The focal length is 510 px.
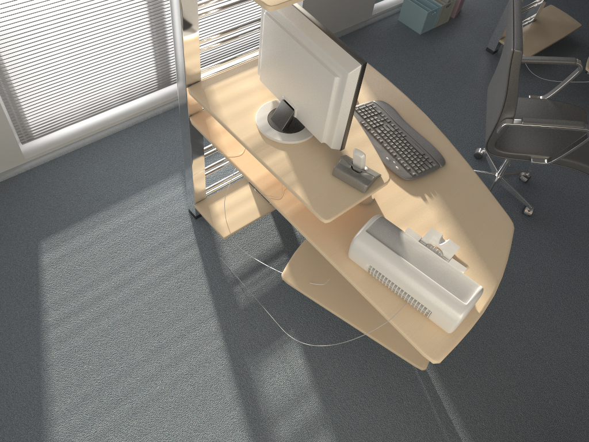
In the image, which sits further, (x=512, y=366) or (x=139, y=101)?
(x=139, y=101)

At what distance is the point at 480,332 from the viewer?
99.6 inches

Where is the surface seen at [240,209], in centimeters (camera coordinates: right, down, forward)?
(-28, -6, 266)

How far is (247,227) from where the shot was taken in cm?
276

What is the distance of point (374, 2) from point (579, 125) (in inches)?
86.8

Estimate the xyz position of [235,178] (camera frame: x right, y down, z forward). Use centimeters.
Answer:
(-32, -23, 281)

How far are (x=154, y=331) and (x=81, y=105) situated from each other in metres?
1.41

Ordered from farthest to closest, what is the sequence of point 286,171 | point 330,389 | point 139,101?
point 139,101 → point 330,389 → point 286,171

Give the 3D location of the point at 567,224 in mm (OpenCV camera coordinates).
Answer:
(1622, 22, 3032)

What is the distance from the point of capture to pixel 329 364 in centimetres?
234

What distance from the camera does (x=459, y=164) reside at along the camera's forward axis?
2181 millimetres

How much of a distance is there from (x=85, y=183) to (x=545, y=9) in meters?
3.93

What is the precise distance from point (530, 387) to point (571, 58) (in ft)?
5.58

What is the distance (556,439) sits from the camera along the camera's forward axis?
225cm

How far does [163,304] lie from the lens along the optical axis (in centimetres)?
243

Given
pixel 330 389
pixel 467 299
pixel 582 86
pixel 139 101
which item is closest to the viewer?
pixel 467 299

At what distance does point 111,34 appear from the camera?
2735 millimetres

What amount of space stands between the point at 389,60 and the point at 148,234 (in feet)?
7.50

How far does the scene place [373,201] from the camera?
200cm

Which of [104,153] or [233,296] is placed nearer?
[233,296]

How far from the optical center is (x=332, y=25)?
3851 millimetres

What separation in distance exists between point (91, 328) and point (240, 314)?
0.68m

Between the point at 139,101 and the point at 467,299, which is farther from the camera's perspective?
the point at 139,101
